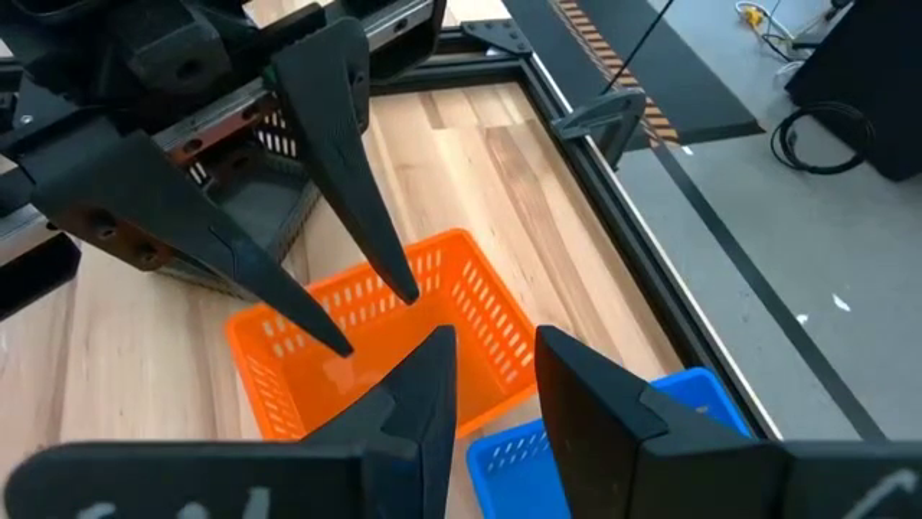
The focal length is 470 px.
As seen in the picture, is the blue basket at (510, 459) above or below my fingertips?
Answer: below
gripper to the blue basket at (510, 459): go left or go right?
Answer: right
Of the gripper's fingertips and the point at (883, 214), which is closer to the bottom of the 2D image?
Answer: the gripper's fingertips
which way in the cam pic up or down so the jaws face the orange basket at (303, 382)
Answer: down
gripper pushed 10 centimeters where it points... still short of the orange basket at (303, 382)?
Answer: yes
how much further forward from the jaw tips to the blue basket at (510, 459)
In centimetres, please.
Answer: around 11.5 centimeters
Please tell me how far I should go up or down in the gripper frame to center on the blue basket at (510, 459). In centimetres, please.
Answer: down by 14.3 centimeters
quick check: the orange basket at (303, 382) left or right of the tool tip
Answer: left
